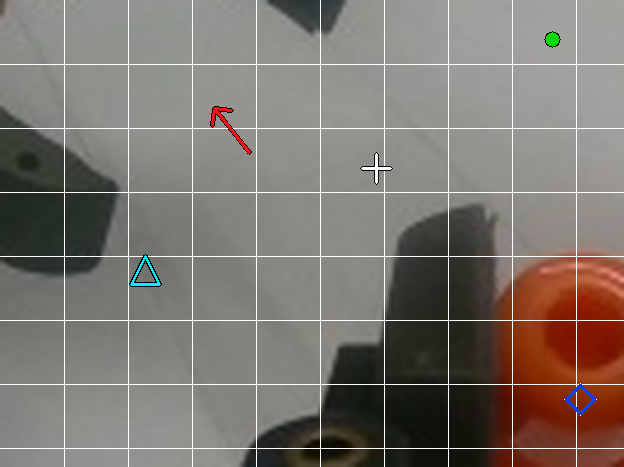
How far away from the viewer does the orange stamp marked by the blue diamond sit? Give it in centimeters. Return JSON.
{"value_cm": 8.9}

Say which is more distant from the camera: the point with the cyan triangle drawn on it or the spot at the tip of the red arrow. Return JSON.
{"value": "spot at the tip of the red arrow"}

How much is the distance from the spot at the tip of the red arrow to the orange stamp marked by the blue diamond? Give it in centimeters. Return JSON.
{"value_cm": 26.6}

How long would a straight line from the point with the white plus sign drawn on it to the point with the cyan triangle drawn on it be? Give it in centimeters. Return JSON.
{"value_cm": 7.3}

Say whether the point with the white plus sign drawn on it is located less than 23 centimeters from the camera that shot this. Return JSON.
{"value": false}

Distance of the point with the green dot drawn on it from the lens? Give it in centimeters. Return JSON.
{"value_cm": 34.4}

